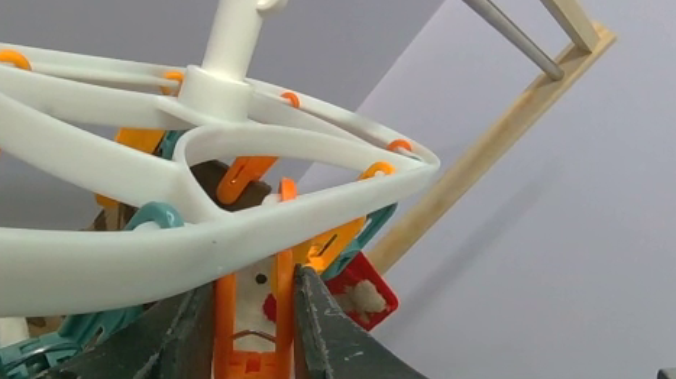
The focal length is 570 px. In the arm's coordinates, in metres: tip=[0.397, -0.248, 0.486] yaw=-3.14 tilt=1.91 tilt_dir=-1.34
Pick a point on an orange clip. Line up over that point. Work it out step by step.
Orange clip: at (245, 375)
Where the gripper would land: (257, 276)
Offset right in the picture ≈ 0.011 m (measured in the arm's xy plane; from this camera angle, the point appears left of the landing spot)
Offset up in the picture ≈ -0.011 m
Picture right, in the arm's axes = (cos(yaw), sin(yaw)) = (cos(-3.14), sin(-3.14)) = (-1.000, -0.002)
Picture up, in the arm's axes = (-sin(yaw), cos(yaw)) = (0.002, -1.000)
Move = offset right * picture right + offset up * picture up = 0.011 * (-1.000, -0.002) + (-0.011) * (0.002, -1.000) = (-0.011, 0.011) m
New position = tip + move = (0.397, -0.248) + (-0.011, 0.011) = (0.386, -0.237) m
Distance to move = sqrt((-0.011)^2 + 0.011^2) = 0.016 m
Lined up before moving (within 0.02 m)? 0.016 < 0.02, so yes
